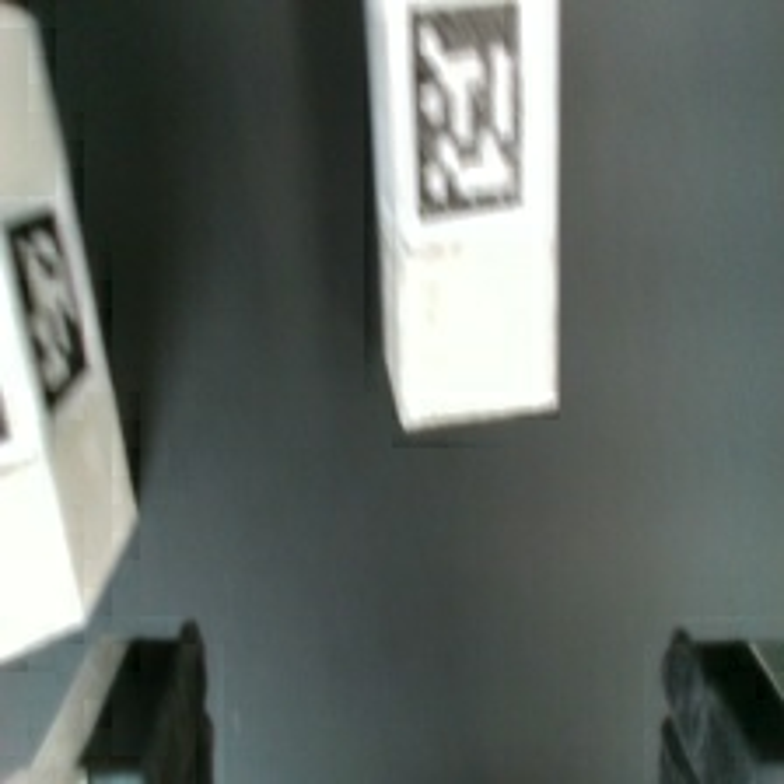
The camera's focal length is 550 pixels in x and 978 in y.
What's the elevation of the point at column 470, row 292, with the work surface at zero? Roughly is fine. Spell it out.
thirty millimetres

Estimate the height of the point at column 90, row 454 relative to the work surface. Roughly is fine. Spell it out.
fifteen millimetres

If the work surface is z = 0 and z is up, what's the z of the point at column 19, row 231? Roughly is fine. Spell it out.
twenty-two millimetres

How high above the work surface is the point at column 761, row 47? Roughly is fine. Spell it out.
zero millimetres

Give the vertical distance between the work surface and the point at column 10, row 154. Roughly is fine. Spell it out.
nineteen millimetres

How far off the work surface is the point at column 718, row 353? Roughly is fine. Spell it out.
zero millimetres

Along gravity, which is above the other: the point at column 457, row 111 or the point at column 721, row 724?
the point at column 721, row 724

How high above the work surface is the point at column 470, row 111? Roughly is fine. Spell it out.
thirty millimetres

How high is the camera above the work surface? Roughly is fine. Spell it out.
one hundred twenty-seven millimetres

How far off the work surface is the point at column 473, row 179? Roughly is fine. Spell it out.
thirty millimetres

